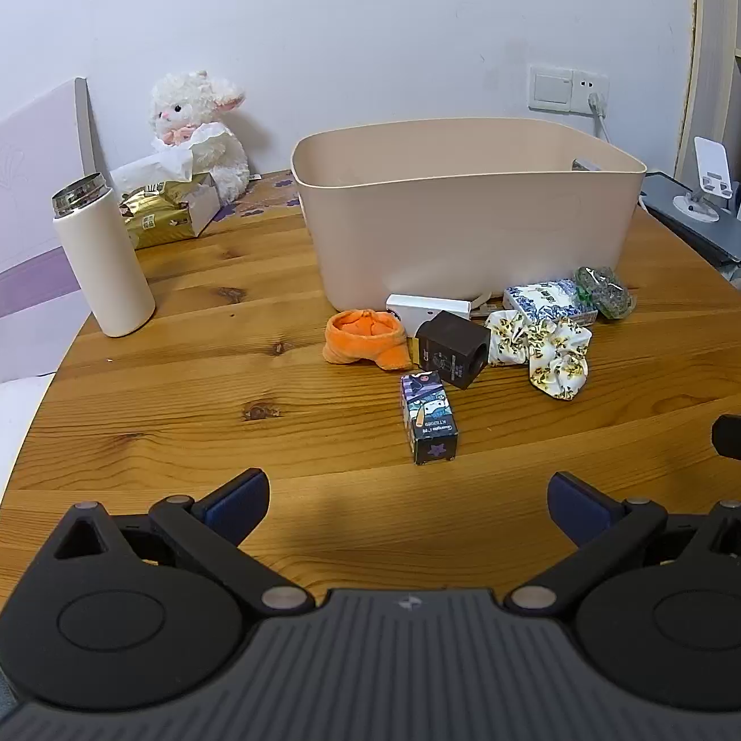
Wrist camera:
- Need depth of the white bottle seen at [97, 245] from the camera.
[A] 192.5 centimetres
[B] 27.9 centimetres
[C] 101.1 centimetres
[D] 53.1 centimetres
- [B] 27.9 centimetres
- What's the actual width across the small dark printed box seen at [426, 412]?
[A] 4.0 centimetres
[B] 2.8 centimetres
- [B] 2.8 centimetres
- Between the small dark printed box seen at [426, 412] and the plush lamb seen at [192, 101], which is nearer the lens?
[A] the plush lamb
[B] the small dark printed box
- [B] the small dark printed box
